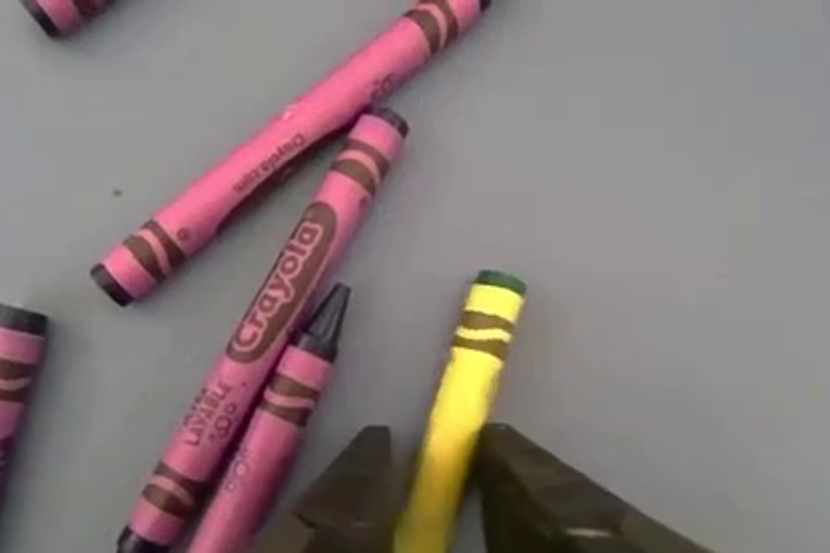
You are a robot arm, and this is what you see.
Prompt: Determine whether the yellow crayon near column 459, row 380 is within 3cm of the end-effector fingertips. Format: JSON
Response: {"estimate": true}

